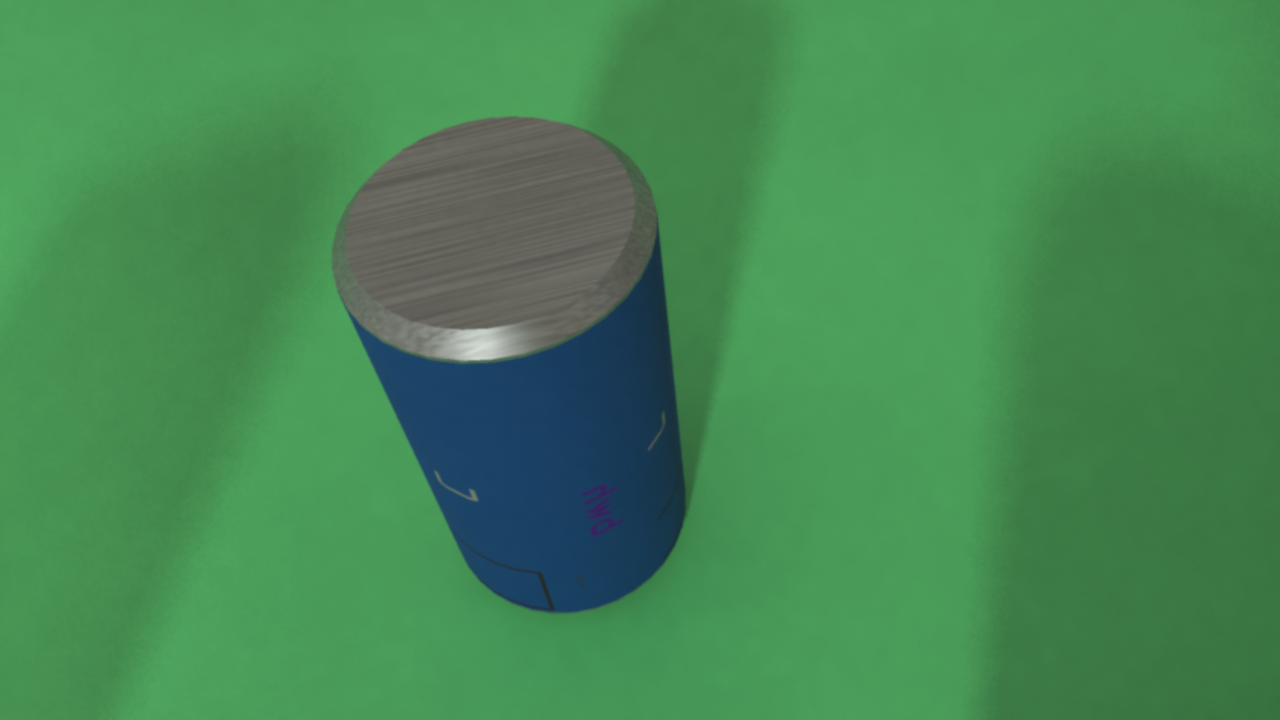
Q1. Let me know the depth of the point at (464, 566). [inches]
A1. 12.1 inches

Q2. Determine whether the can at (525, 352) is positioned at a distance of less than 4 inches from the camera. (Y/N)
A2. N

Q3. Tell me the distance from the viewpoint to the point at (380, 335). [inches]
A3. 8.1 inches

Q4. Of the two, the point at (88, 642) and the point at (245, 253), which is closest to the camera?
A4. the point at (88, 642)

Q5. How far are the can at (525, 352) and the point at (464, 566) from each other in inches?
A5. 4.9 inches

